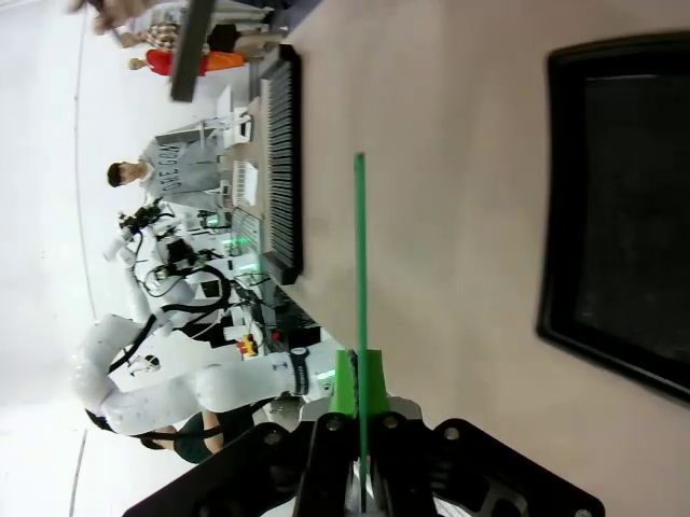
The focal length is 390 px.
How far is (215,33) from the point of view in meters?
3.246

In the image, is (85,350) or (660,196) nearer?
(660,196)

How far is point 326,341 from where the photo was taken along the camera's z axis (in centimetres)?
104.0

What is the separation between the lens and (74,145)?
13.055 ft

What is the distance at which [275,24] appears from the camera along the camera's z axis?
3.783 meters

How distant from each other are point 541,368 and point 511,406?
5.3 centimetres

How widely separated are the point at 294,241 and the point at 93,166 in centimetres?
486.9

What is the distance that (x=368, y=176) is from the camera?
0.493 metres

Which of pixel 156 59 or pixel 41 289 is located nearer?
pixel 156 59

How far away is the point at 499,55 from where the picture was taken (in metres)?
0.264

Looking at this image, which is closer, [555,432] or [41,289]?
[555,432]

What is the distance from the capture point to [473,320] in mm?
338

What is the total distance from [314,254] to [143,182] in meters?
2.548

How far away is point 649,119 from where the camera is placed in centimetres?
16.0

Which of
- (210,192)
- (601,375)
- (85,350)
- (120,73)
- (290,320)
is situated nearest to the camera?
(601,375)

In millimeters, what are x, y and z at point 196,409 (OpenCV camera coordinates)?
(-372, 355, 864)

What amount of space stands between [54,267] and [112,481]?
306.0 centimetres

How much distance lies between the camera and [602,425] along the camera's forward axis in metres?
0.212

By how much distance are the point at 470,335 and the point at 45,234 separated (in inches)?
218.98

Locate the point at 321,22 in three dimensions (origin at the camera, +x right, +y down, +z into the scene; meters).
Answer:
(-0.043, -0.418, 0.569)

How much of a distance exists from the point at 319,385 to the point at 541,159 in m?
0.830

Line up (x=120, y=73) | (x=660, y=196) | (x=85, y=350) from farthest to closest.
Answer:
(x=120, y=73) → (x=85, y=350) → (x=660, y=196)

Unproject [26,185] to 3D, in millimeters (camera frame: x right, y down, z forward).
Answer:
(-4189, -1055, 3733)
